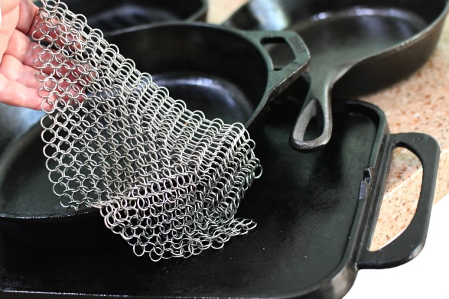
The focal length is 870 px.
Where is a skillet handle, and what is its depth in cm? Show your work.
Pixel: (422, 212)
Edges: (389, 267), (431, 137)
Span in pixels = √((431 − 389)² + (267 − 137)²) = 137 px
True span ≈ 9.5 cm
Depth = focal length × true span ÷ span in pixels = 870 × 9.5 ÷ 137 = 60.3 cm
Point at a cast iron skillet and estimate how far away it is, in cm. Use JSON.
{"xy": [15, 140], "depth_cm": 77.8}
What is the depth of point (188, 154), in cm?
64.8
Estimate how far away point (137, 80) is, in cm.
68.5
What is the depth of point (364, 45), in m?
0.834
